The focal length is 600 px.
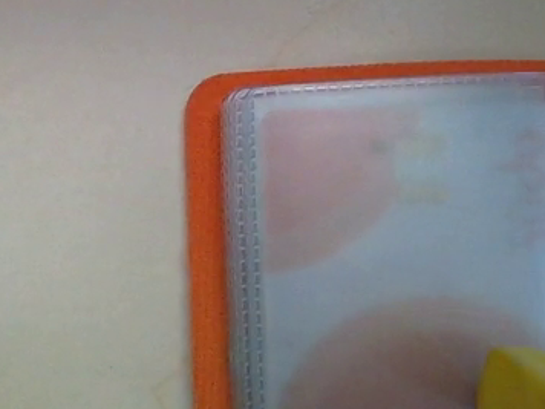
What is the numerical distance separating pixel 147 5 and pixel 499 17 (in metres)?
0.068

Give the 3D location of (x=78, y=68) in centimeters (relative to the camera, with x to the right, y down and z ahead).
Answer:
(-3.6, -2.5, 10.8)

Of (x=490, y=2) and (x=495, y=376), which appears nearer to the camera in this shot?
(x=495, y=376)

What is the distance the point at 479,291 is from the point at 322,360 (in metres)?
0.031

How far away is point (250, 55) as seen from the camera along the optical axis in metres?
0.113

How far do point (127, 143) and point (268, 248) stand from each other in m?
0.032

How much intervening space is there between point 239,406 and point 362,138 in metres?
0.053

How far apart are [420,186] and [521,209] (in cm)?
1.9

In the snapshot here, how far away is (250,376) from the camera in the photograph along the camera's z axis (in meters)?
0.110

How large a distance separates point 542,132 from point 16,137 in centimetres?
9.8

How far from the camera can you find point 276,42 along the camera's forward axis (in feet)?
0.372

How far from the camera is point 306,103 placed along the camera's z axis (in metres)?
0.113

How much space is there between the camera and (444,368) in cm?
11.2

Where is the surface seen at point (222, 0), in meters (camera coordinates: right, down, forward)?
(-0.009, -0.039, 0.112)

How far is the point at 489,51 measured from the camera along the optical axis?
0.120 meters

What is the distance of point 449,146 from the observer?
115 millimetres

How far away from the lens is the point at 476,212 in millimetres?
116

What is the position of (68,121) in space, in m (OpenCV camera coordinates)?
(-0.038, -0.015, 0.107)

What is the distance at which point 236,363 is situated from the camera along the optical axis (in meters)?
0.110
